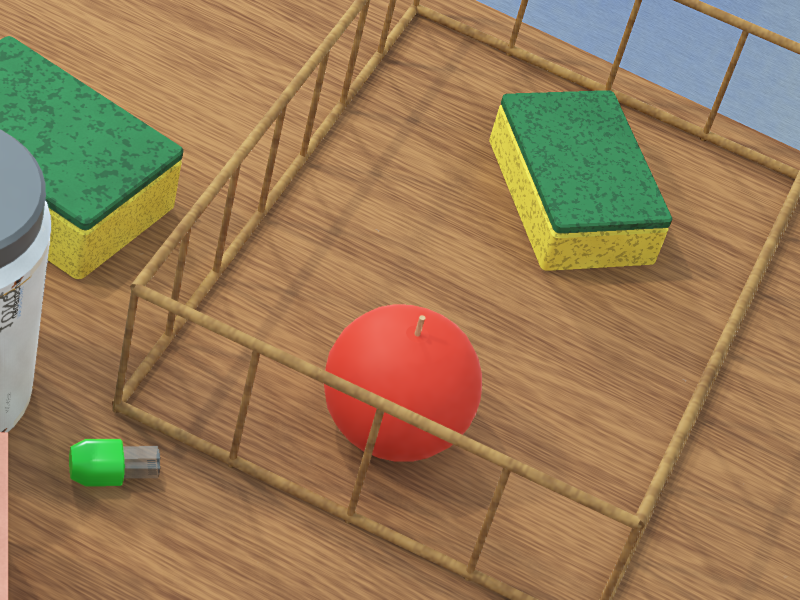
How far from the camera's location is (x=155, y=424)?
93.3 cm

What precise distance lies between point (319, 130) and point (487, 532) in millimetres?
265

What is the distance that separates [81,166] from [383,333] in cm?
16.5

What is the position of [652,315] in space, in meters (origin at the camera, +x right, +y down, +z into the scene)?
(0.118, 0.007, 1.043)

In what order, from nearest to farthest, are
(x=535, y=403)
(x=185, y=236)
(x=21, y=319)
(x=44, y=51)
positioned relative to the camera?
(x=21, y=319) < (x=185, y=236) < (x=535, y=403) < (x=44, y=51)

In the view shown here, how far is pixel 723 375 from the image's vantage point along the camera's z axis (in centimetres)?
102.5

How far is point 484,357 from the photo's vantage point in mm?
1003

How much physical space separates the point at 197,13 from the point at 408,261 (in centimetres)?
18.9

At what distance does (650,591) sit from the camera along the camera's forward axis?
0.93 metres

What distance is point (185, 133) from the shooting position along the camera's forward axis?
1.06 metres

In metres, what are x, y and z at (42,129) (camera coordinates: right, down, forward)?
(-0.159, -0.076, 0.993)

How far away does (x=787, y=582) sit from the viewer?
94.8 cm

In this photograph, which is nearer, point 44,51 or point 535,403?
point 535,403

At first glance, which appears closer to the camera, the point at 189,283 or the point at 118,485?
the point at 118,485

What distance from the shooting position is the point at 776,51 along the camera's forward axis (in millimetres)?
2502

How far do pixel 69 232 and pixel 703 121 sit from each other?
1.163 ft

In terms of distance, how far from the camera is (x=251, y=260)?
3.334ft

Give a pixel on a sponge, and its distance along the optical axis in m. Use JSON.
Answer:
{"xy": [579, 180], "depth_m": 1.049}
